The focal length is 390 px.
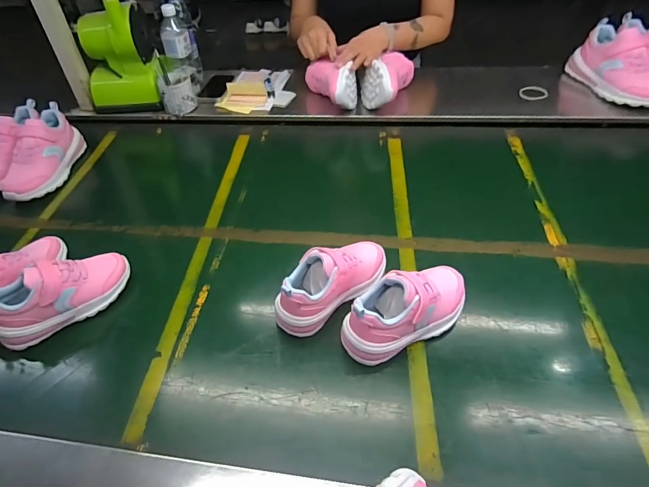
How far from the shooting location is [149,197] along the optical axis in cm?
113.7

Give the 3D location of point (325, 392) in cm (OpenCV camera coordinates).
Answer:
(-0.1, 19.2, 50.1)

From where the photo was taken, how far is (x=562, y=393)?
1.675ft

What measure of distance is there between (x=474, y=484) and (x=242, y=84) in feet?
3.108

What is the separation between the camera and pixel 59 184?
2.569ft

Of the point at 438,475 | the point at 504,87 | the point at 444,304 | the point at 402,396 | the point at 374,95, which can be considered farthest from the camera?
the point at 504,87

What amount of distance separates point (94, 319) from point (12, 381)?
133mm

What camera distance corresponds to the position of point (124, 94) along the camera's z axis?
0.952 metres

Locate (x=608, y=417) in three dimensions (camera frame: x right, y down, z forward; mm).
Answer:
(327, 203, 489)

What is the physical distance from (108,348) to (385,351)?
0.435 m

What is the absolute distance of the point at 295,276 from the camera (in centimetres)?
53.3

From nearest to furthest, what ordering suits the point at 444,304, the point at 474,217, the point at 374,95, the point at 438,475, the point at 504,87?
the point at 438,475
the point at 444,304
the point at 374,95
the point at 474,217
the point at 504,87

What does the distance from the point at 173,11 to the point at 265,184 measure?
468 mm

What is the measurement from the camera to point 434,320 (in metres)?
0.539

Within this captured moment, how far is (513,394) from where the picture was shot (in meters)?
0.505

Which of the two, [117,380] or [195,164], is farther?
[195,164]

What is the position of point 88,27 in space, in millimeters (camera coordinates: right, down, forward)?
(-546, -499, 837)

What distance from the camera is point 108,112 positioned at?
3.223 ft

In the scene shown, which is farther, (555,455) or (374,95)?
(374,95)

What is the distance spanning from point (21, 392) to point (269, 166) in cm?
72.8

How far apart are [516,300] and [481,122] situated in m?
0.491

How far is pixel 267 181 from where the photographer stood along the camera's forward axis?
104.4 centimetres

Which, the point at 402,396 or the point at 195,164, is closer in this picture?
the point at 402,396
